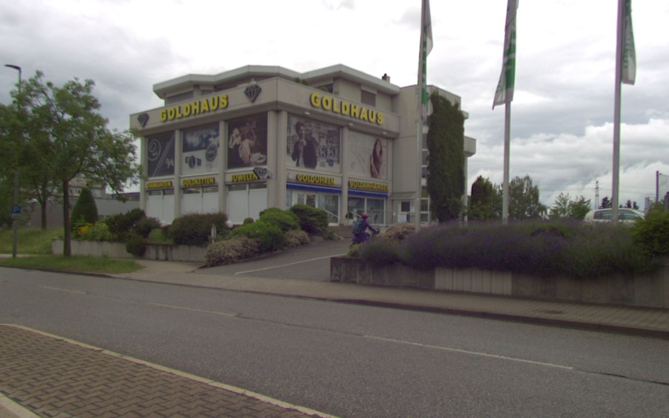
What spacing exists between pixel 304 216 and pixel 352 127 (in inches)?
437

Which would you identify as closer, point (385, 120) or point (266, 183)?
point (266, 183)

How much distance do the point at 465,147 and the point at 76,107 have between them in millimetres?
36613

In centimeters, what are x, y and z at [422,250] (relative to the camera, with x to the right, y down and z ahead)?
(216, 99, 1309)

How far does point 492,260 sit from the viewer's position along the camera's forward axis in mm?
11994

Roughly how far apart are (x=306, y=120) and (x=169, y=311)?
85.6 ft

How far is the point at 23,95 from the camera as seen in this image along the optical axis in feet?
85.0

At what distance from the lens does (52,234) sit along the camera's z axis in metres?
45.4

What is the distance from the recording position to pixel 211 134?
3749cm

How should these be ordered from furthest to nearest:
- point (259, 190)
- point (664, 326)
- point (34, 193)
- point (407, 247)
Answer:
point (34, 193) → point (259, 190) → point (407, 247) → point (664, 326)

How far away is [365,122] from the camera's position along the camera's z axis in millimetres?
38976

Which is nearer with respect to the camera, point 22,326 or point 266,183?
point 22,326

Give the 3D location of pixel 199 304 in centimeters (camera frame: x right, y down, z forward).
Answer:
(-290, 200, 1142)

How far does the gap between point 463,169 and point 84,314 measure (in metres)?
38.5

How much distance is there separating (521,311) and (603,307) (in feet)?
5.70

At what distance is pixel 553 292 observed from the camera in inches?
448

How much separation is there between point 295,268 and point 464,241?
27.7 ft

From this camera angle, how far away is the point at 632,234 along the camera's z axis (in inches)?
406

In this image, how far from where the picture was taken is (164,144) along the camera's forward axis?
41.5 m

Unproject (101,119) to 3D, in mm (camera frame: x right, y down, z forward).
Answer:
(-11580, -4338, 26533)

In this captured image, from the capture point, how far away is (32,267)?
24.7m

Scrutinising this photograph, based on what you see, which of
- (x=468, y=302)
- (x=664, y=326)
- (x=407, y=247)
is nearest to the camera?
(x=664, y=326)

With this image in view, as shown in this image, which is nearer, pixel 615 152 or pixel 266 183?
pixel 615 152
